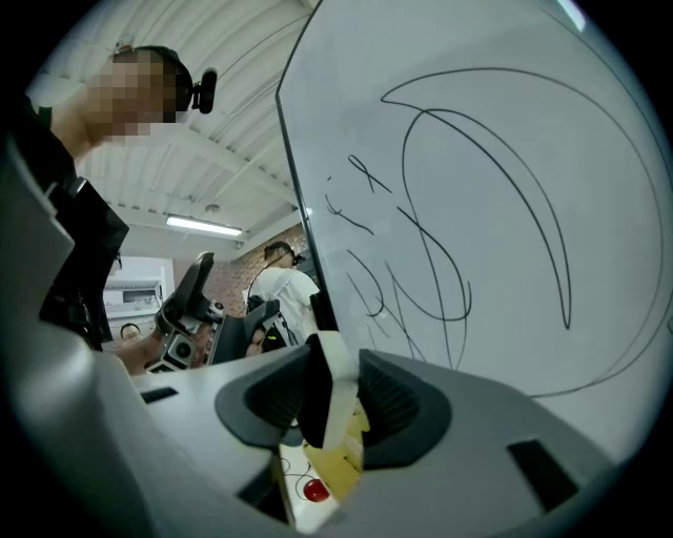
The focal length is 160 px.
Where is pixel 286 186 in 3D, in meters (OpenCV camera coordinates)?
(-0.787, -1.328, 2.364)

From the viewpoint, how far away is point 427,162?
0.255 feet

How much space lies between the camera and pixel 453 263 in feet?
0.257

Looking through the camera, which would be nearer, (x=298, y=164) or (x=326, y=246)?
(x=326, y=246)

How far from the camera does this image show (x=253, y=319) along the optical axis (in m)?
0.201

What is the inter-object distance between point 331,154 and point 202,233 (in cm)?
349.5

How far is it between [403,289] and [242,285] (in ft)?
13.020

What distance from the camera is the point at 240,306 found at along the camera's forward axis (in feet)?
11.150

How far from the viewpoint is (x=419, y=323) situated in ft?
0.337

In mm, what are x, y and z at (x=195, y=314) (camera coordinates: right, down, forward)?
(-186, 63, 166)

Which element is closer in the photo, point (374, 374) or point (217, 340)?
point (374, 374)

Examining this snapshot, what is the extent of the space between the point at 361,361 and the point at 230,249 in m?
4.125

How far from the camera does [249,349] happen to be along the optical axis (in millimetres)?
179

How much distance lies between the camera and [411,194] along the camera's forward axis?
92 millimetres

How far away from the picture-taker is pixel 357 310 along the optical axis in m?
0.161

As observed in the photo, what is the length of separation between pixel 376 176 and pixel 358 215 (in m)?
0.038

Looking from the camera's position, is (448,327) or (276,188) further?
(276,188)
